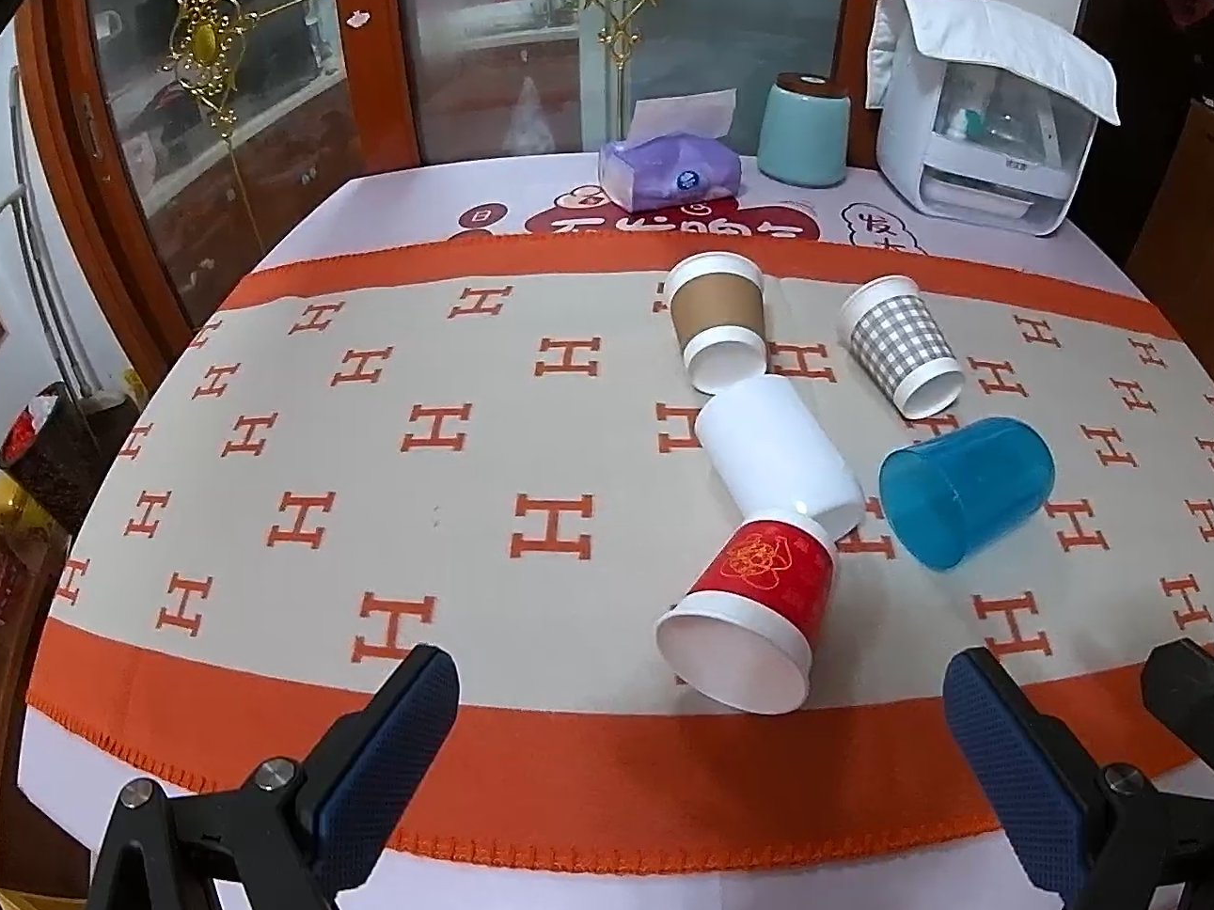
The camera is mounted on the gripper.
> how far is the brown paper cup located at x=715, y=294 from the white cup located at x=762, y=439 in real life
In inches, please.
5.0
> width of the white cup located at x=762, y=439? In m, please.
0.060
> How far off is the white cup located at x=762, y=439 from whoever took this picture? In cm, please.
30.0
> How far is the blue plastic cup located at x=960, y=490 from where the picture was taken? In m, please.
0.275
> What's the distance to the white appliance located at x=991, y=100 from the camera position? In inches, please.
19.8
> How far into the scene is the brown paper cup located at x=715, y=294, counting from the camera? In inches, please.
14.6
